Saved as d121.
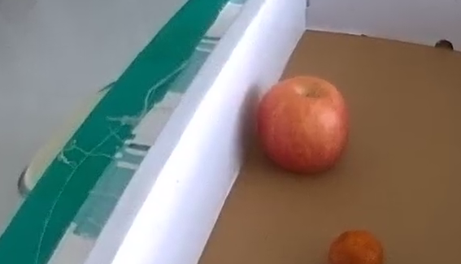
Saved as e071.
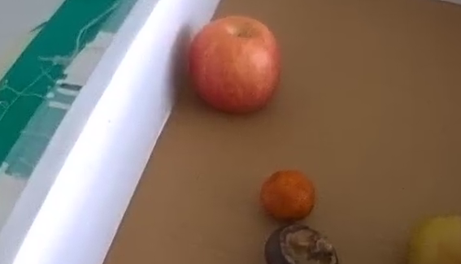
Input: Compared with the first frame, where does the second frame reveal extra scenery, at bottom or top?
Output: bottom
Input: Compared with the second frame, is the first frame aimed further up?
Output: yes
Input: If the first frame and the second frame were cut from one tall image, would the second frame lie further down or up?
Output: down
